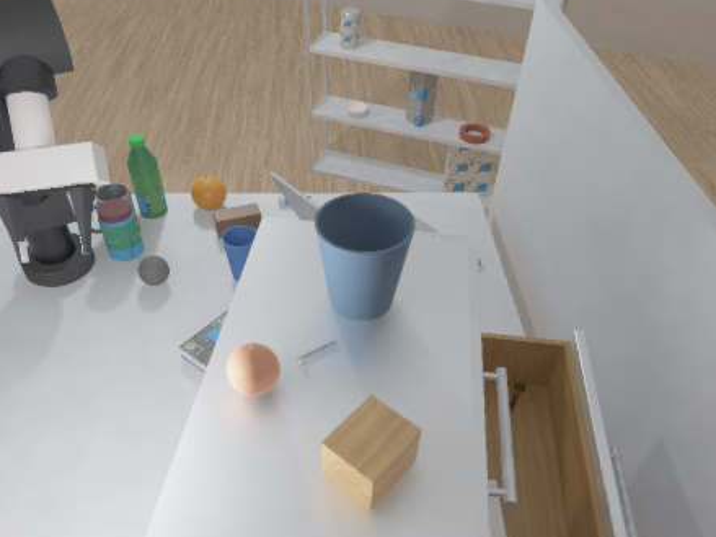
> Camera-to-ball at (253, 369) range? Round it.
49 cm
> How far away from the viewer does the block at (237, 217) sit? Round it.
124 cm
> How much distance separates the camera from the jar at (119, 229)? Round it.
114 cm
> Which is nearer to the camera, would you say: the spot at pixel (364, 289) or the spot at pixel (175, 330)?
The spot at pixel (364, 289)
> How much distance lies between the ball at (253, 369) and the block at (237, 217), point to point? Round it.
78 cm
